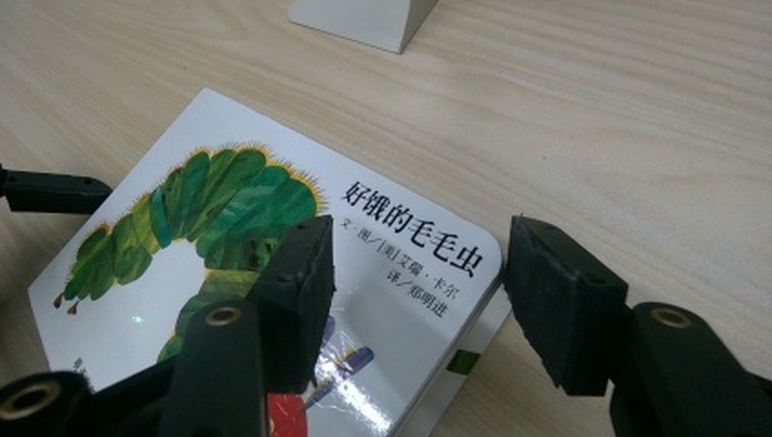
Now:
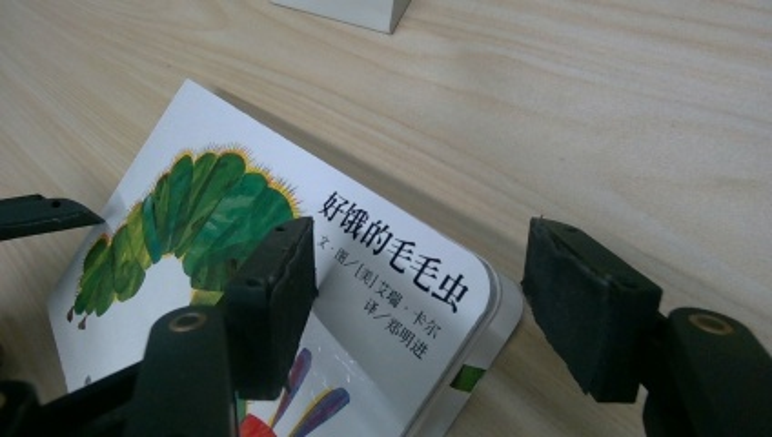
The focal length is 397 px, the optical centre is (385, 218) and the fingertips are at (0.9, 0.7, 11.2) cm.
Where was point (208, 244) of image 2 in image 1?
[225, 229]
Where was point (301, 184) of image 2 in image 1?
[323, 176]
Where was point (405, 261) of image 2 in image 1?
[425, 237]
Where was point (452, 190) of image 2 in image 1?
[453, 181]
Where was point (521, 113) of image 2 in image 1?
[510, 121]
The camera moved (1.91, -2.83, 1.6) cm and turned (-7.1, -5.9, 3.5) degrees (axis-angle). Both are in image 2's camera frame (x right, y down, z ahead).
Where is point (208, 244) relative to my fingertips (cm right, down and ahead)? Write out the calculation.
In image 1: (225, 229)
Lens distortion: small
Without the rotation = (225, 229) rotated by (7.1, 5.9, -3.5) degrees = (270, 188)
Parallax in x = 270 - 208 = 62 px
Pixels from centre = 270 - 385 = -115 px
Depth = (focal length · move right - pixels from centre · move ahead) / parallax = (397 · 1.91 - (-115) · 1.6) / 62 = (758.27 - (-184)) / 62 = 942.27 / 62 = 15.2 cm
Right of the camera = (x - centre x) · depth / focal length = (208 - 385) · 15.2 / 397 = -6.8 cm
Down from the camera = (y - centre y) · depth / focal length = (244 - 218) · 15.2 / 397 = 1.0 cm
From the fingertips = (right, down, depth) - fingertips = (-6.8, 1.0, 15.2) - (0.9, 0.7, 11.2) = (-7.7, 0.3, 4.0) cm
If I closed now, would that point be between the fingertips? no
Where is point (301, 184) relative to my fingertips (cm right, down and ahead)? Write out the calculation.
In image 1: (323, 176)
Lens distortion: small
Without the rotation = (323, 176) rotated by (7.1, 5.9, -3.5) degrees = (360, 129)
Parallax in x = 360 - 301 = 59 px
Pixels from centre = 360 - 385 = -25 px
Depth = (focal length · move right - pixels from centre · move ahead) / parallax = (397 · 1.91 - (-25) · 1.6) / 59 = (758.27 - (-40)) / 59 = 798.27 / 59 = 13.5 cm
Right of the camera = (x - centre x) · depth / focal length = (301 - 385) · 13.5 / 397 = -2.9 cm
Down from the camera = (y - centre y) · depth / focal length = (184 - 218) · 13.5 / 397 = -1.2 cm
From the fingertips = (right, down, depth) - fingertips = (-2.9, -1.2, 13.5) - (0.9, 0.7, 11.2) = (-3.8, -1.9, 2.3) cm
If I closed now, would that point be between the fingertips? no
